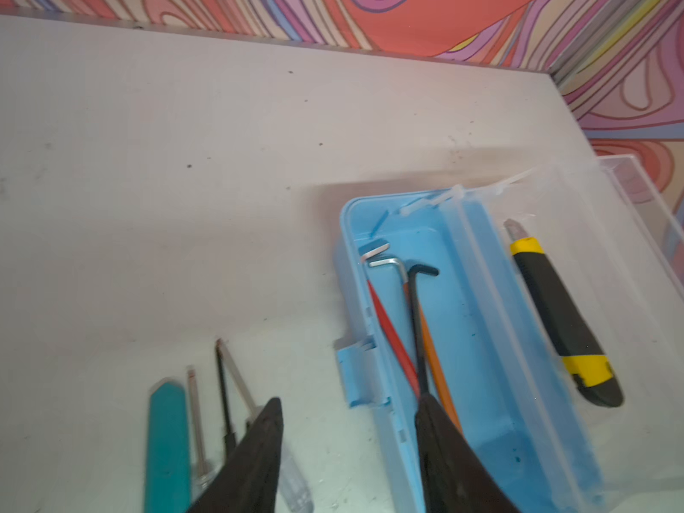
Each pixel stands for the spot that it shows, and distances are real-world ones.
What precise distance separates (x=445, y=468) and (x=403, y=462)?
146 millimetres

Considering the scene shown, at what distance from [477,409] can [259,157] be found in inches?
13.42

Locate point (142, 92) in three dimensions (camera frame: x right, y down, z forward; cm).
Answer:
(-22.3, -17.2, 32.3)

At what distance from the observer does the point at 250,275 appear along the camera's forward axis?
10.99 inches

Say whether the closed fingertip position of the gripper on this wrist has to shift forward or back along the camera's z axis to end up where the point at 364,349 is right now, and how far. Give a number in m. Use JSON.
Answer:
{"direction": "forward", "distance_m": 0.130}

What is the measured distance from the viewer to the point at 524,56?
55.7cm

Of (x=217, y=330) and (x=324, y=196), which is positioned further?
(x=324, y=196)

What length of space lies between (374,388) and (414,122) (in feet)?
1.143

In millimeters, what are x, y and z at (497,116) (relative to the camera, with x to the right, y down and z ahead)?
(260, -218, 469)

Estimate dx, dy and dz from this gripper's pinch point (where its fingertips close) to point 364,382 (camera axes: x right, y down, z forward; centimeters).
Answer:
(1.7, 4.6, 13.9)

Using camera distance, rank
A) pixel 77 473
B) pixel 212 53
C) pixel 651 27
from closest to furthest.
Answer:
pixel 77 473, pixel 212 53, pixel 651 27

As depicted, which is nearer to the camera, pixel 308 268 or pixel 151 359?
pixel 151 359

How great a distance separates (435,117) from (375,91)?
9.9cm

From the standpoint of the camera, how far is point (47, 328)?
0.228 metres

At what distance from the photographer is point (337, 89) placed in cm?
40.0

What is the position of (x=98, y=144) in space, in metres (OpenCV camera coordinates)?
(-0.243, -0.105, 0.290)

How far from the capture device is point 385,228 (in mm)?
315

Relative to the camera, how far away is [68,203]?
0.263m

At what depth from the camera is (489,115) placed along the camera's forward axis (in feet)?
1.528

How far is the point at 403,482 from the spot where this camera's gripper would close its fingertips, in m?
0.156

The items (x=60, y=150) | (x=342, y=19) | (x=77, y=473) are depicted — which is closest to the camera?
(x=77, y=473)

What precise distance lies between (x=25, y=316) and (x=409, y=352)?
32.2 cm

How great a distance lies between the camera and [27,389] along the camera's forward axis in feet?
0.697

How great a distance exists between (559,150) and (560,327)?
15.09 inches

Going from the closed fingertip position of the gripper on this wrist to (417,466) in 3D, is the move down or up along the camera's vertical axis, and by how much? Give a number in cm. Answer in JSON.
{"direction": "down", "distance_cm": 7.9}

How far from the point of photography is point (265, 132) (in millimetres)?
344

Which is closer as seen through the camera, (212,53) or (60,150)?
(60,150)
